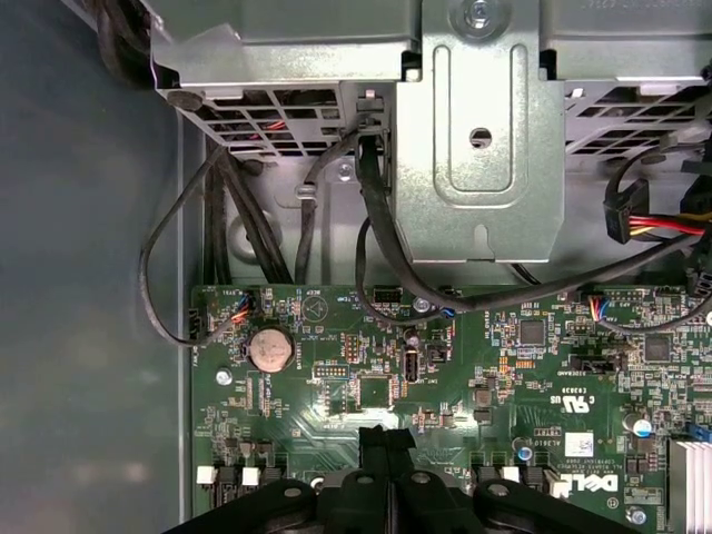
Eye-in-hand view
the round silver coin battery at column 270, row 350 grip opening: 0.021 m.
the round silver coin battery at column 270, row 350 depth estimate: 0.204 m.
